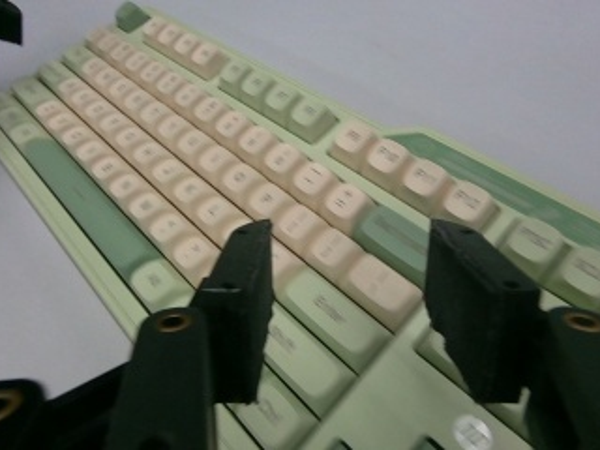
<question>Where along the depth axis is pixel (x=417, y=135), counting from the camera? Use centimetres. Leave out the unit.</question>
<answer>18</answer>
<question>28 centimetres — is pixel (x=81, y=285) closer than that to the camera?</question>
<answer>yes</answer>
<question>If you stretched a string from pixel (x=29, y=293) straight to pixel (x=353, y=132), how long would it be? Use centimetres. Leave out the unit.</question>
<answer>18</answer>
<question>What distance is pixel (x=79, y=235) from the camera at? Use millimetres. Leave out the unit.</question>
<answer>191</answer>
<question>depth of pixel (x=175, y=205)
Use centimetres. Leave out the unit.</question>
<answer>19</answer>
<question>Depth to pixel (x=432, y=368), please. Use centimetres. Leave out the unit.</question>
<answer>13</answer>
